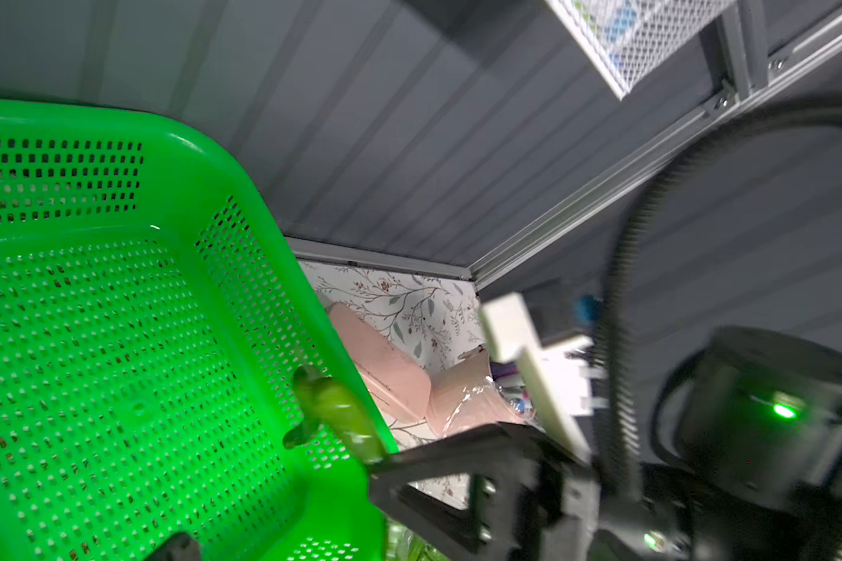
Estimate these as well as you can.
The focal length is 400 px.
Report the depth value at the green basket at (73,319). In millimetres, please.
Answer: 310 mm
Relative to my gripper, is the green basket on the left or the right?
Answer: left
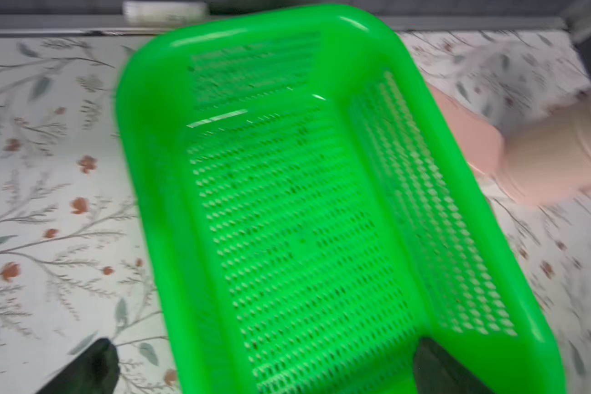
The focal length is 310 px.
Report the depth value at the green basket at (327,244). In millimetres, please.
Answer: 320 mm
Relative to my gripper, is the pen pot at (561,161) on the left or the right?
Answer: right
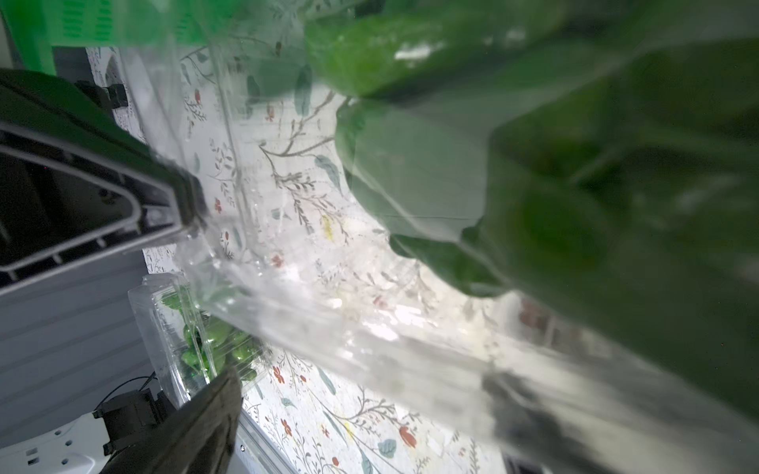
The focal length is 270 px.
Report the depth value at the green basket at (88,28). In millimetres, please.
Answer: 128 mm
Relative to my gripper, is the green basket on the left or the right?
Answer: left
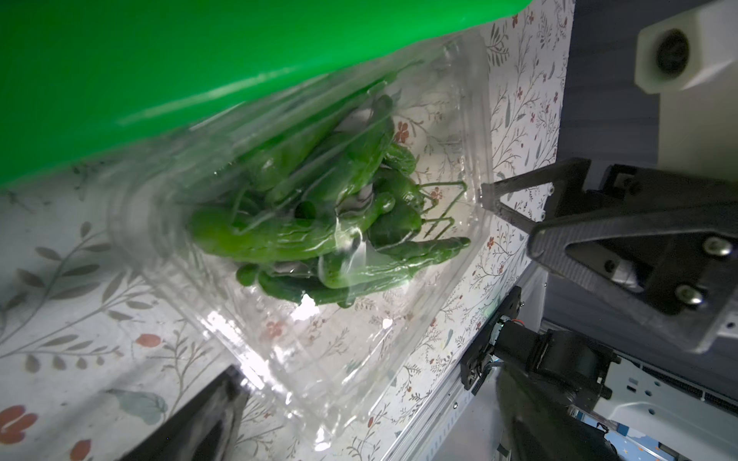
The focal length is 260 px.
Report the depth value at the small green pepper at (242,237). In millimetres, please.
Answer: 111 mm
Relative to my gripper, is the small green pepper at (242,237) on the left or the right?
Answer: left
